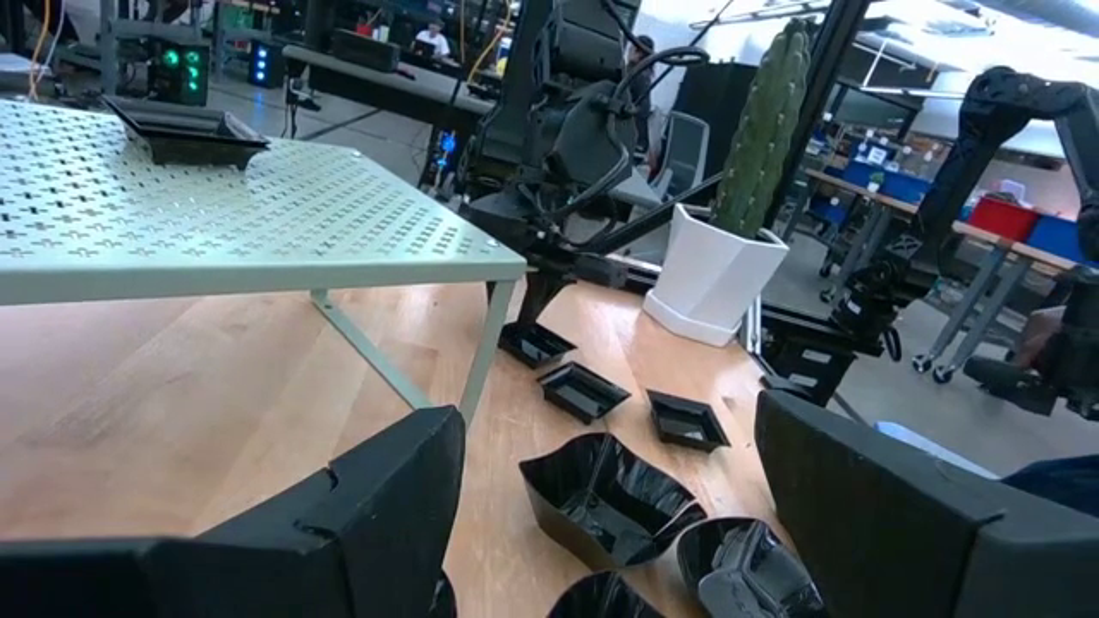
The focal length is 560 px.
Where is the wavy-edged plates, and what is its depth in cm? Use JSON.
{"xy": [600, 498], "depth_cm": 35.9}
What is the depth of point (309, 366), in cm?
40.9
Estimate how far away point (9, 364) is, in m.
0.323
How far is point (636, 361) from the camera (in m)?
0.586
